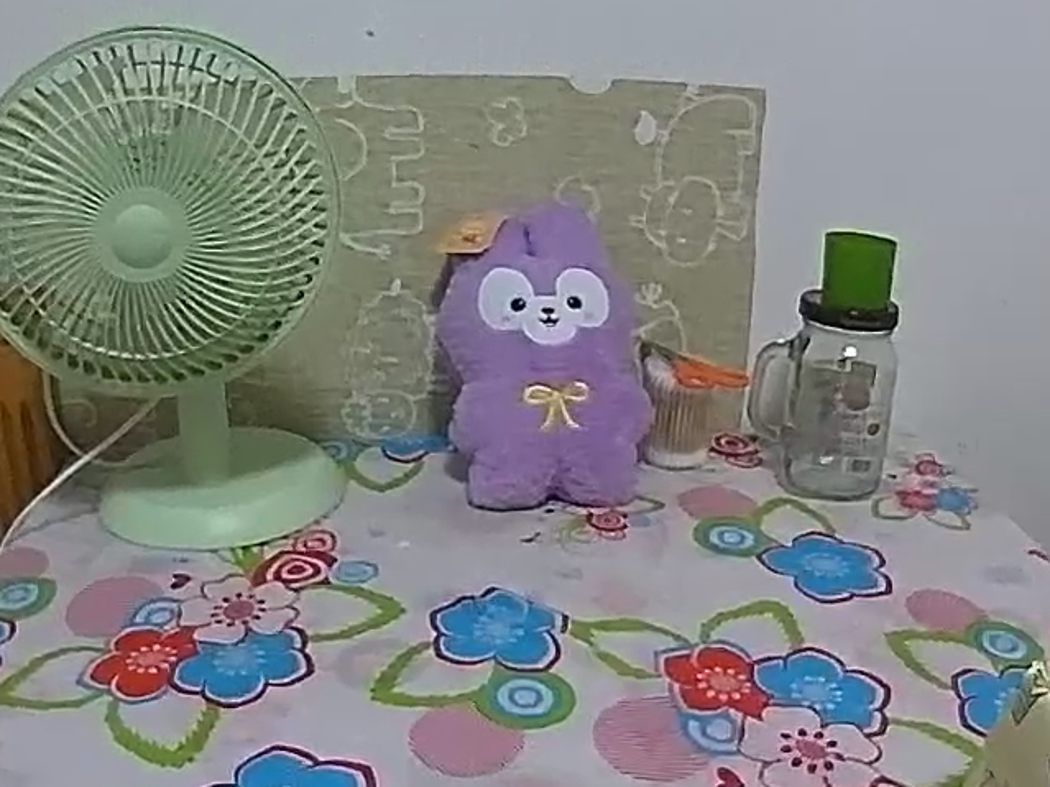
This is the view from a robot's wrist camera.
With the green desk fan as the reference, the purple plush toy lies to the right in the picture.
The horizontal direction the green lid must move in the image to reach the purple plush toy is left.
